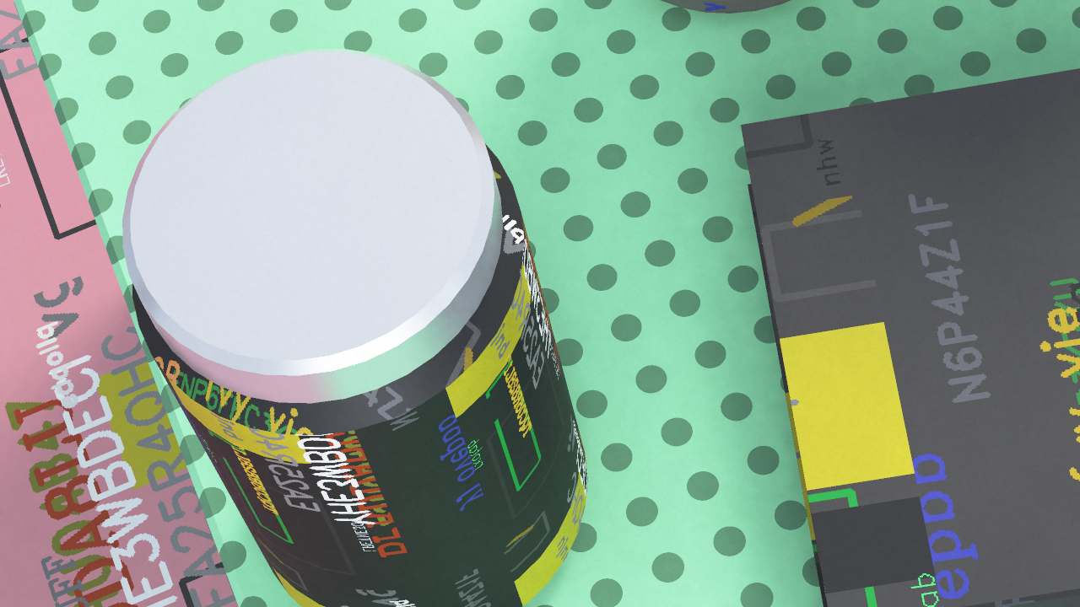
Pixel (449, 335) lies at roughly 47.6 cm from the camera.
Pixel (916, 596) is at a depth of 54.0 cm.
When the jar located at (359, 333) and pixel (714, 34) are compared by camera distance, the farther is pixel (714, 34).
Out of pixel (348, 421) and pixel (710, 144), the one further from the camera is pixel (710, 144).
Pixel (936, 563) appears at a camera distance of 54.3 cm.
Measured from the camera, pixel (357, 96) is 49.0 cm away.
